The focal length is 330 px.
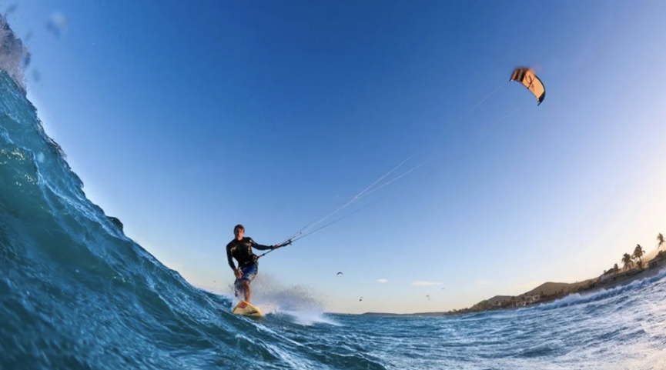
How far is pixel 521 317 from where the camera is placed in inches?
1176

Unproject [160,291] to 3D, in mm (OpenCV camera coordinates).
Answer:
(-4981, 3068, 9477)

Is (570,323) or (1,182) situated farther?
(570,323)

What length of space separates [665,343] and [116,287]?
44.7 feet

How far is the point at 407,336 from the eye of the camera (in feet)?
62.4

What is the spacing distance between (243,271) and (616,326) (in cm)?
1505

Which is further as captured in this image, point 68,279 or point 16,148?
point 16,148

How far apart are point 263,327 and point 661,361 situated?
408 inches

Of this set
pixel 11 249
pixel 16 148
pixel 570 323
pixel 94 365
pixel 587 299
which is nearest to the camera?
pixel 94 365

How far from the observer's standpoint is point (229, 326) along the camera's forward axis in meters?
9.23

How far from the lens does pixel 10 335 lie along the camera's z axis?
341 centimetres

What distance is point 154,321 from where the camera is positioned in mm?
6926

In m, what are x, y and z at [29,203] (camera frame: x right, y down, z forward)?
(-6.85, 0.42, 7.41)

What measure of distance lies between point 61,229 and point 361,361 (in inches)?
314

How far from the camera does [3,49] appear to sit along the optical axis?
52.3ft

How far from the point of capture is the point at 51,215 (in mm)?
7914

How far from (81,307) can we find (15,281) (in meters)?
1.02

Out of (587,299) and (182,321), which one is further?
(587,299)

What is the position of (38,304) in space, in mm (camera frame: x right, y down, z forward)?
(-3925, 1588, 4367)

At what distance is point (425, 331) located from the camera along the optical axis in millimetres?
23828

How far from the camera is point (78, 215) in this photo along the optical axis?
378 inches

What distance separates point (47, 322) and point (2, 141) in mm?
7005

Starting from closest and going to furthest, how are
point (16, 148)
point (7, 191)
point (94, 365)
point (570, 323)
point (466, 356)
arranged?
1. point (94, 365)
2. point (7, 191)
3. point (16, 148)
4. point (466, 356)
5. point (570, 323)
